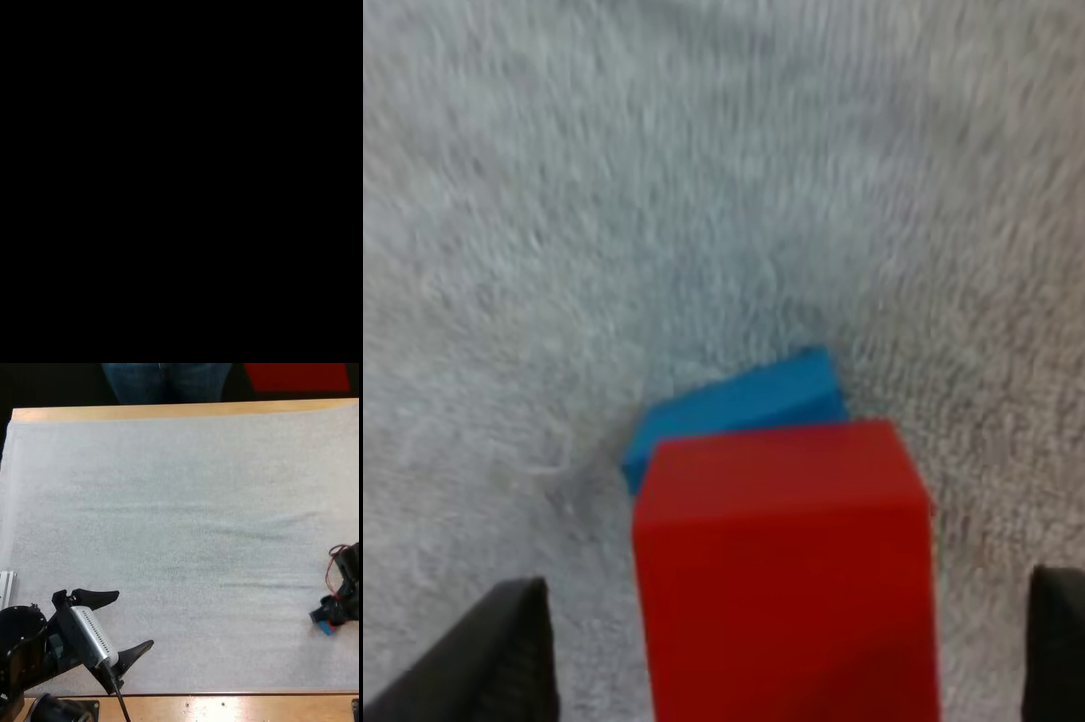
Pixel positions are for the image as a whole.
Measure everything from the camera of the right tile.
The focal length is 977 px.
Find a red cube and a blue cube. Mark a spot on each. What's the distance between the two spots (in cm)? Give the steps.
Red cube: at (781, 568), depth ≈ 12.1 cm
Blue cube: at (741, 406), depth ≈ 17.8 cm
Difference in the image plane ≈ 1.7 cm
Depth difference = 17.8 - 12.1 = 5.7 cm
Total distance = √(difference in the image plane² + depth difference²) = √(1.7² + 5.7²) = 5.9 cm
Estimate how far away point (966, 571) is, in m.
0.212
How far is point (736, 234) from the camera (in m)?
0.190
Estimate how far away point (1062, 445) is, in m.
0.204
